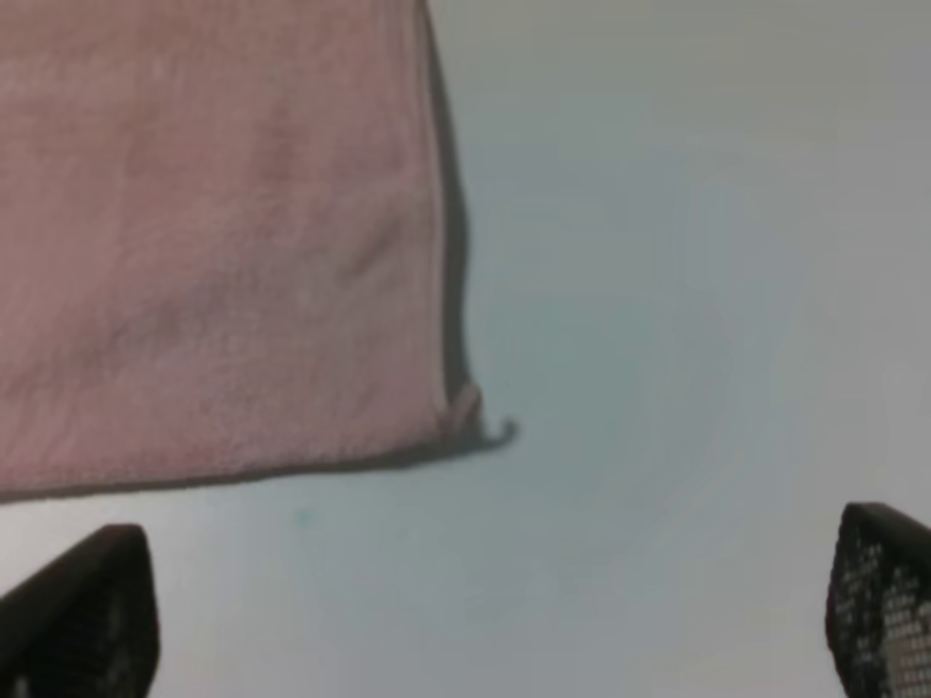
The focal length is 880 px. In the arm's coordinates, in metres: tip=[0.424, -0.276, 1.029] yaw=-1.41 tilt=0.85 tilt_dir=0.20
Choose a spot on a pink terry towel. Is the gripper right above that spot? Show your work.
Pink terry towel: at (221, 210)
Where the gripper would land: below the image
Offset right in the image ≈ -0.125 m
Offset up in the image ≈ 0.235 m
Image right, in the arm's axes = (cos(yaw), sin(yaw)) = (cos(-1.41), sin(-1.41)) = (0.160, -0.987)
Image up, in the arm's axes = (-sin(yaw), cos(yaw)) = (0.987, 0.160)
Move = offset right * image right + offset up * image up = -0.125 * (0.160, -0.987) + 0.235 * (0.987, 0.160) = (0.212, 0.161) m
New position = tip + move = (0.424, -0.276) + (0.212, 0.161) = (0.636, -0.115) m
Length of the move = sqrt(0.212^2 + 0.161^2) = 0.266 m
Lined up (within 0.02 m)? 0.266 >= 0.02, so no
